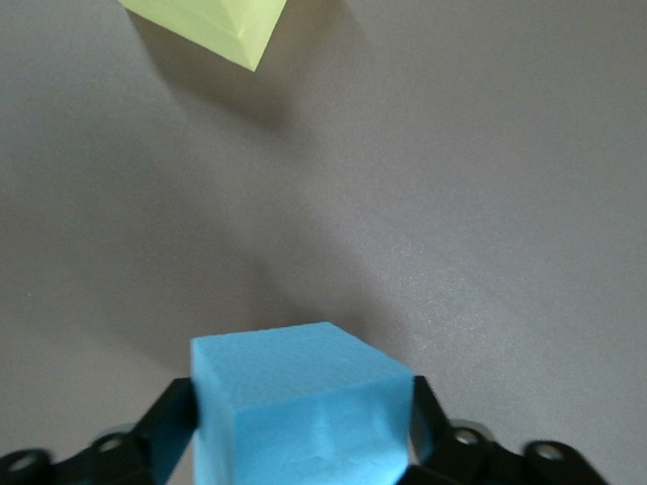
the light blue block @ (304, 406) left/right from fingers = right 0.4 cm
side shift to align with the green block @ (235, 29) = left 2.0 cm
